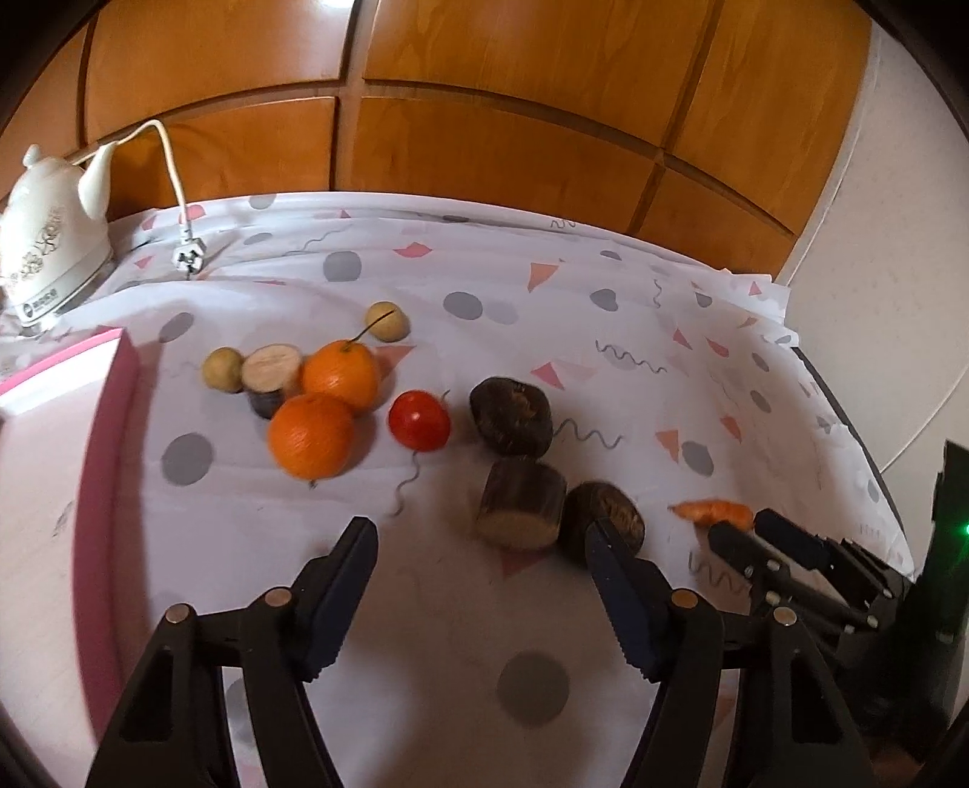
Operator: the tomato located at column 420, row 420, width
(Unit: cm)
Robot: Probably around 3.0 cm.
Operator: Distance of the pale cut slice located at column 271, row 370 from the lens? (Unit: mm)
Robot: Around 162 mm.
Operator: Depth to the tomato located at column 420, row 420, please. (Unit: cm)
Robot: 16.8 cm, roughly.
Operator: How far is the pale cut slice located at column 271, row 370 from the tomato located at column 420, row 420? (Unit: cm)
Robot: 8.0 cm or so.
